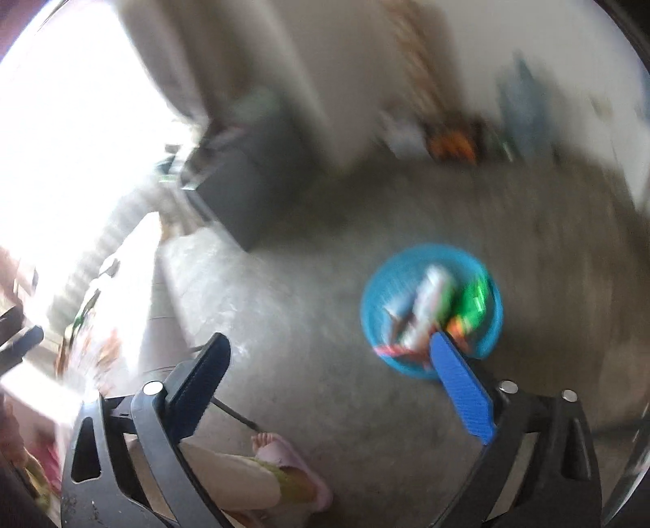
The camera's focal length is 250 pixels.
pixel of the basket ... (x=372, y=298)
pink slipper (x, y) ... (x=284, y=451)
